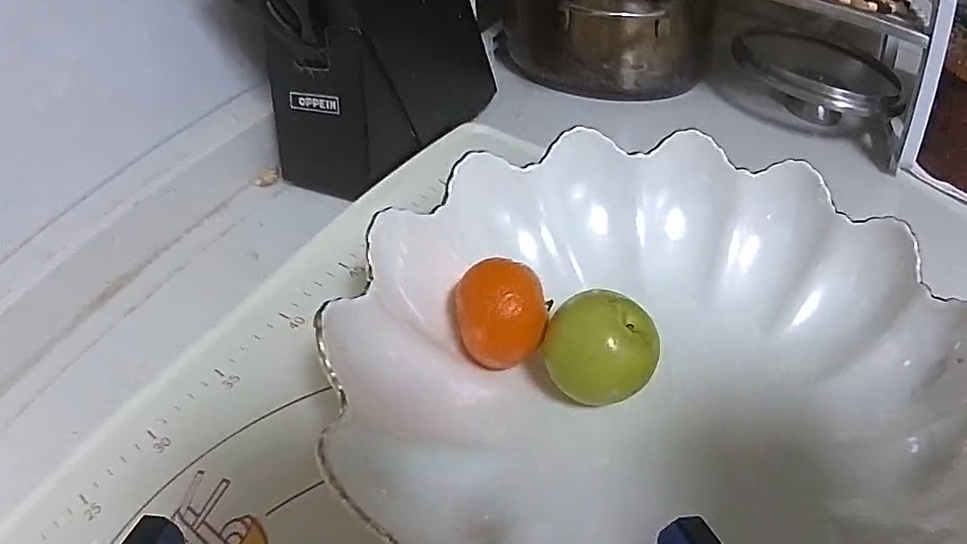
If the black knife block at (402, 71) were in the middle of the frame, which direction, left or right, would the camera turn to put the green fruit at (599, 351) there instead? right
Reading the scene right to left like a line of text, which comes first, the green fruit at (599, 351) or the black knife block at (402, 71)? the green fruit
